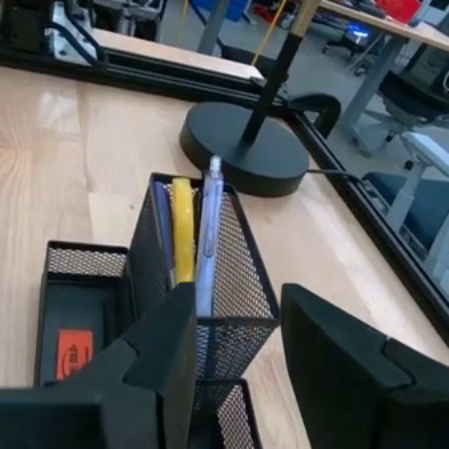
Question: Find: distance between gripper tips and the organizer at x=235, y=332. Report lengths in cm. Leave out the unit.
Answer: 9.0

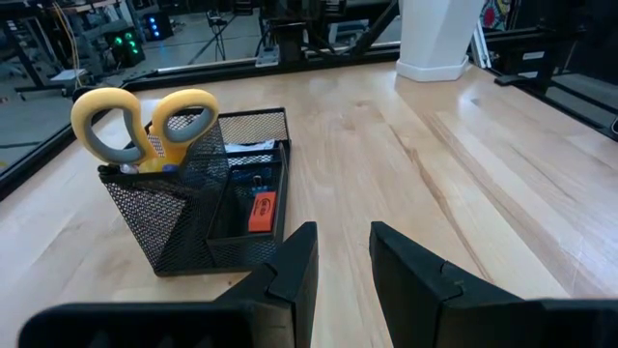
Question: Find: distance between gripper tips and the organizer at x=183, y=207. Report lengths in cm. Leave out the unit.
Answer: 15.1

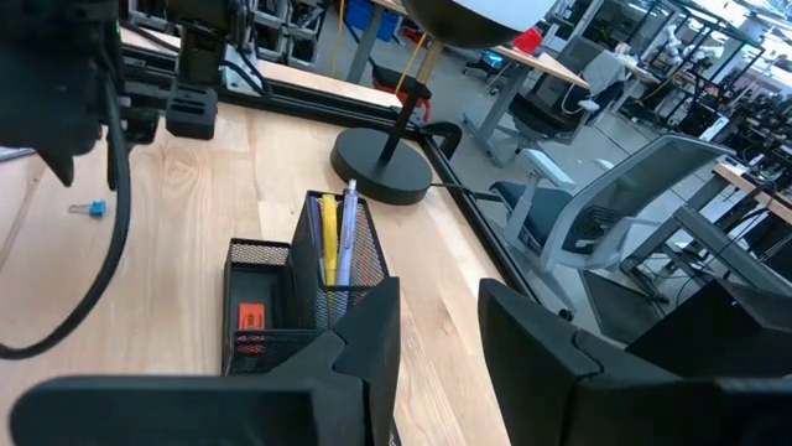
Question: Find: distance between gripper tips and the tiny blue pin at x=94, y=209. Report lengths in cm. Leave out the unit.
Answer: 36.5

